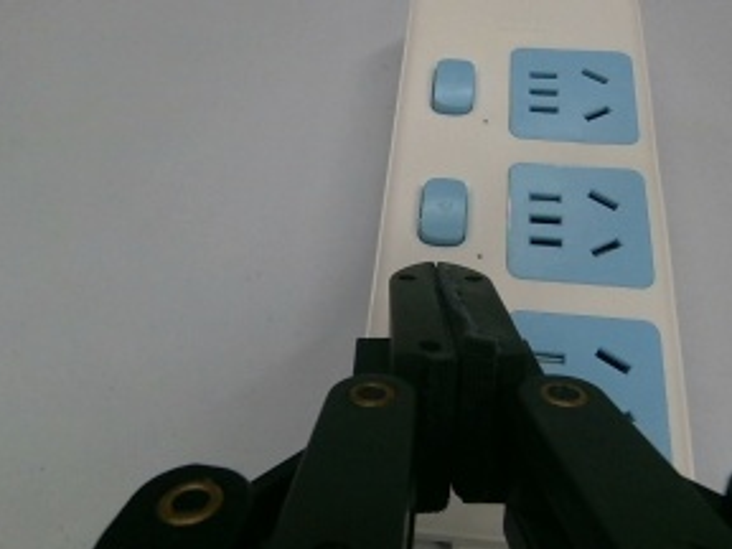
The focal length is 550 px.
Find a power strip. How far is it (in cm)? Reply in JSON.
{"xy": [524, 189], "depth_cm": 13.9}
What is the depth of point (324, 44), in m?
0.20
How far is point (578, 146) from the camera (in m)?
0.14
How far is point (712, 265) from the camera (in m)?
0.16
